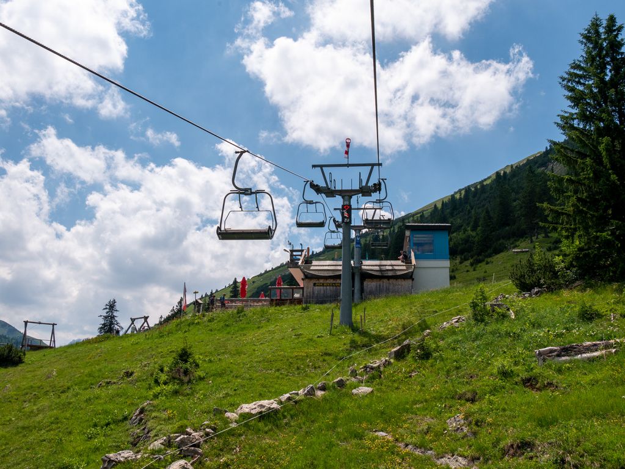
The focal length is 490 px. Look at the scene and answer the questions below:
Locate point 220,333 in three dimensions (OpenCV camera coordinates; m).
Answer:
(-5.94, 6.40, 31.97)

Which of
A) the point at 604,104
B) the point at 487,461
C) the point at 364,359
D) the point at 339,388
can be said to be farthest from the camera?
the point at 604,104

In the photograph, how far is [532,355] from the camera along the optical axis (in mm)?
15570

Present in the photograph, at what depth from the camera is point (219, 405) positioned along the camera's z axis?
15.9 m

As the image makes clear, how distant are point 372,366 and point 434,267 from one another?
33.7m

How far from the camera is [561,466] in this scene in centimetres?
935

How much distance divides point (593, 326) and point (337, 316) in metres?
17.6

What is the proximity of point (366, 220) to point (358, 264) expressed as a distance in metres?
5.27

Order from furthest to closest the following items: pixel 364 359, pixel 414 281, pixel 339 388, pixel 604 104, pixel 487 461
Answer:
pixel 414 281 > pixel 604 104 > pixel 364 359 > pixel 339 388 > pixel 487 461

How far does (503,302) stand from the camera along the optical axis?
24.4 meters

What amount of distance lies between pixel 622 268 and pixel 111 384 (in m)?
23.3

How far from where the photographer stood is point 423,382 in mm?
15766

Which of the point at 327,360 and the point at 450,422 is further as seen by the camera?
the point at 327,360

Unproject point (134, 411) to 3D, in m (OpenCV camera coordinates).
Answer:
(-6.27, 6.24, 17.39)

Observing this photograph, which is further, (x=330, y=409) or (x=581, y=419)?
(x=330, y=409)

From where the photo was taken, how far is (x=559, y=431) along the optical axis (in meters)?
10.4

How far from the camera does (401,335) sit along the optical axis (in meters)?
23.7

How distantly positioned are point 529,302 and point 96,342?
32981mm

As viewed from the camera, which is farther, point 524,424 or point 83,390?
point 83,390

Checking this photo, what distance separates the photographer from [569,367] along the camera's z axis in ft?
45.9

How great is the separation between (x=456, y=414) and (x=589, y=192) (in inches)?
626

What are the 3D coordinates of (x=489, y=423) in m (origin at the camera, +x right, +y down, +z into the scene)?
(4.22, 4.52, 11.77)

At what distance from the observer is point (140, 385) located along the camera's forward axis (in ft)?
67.7
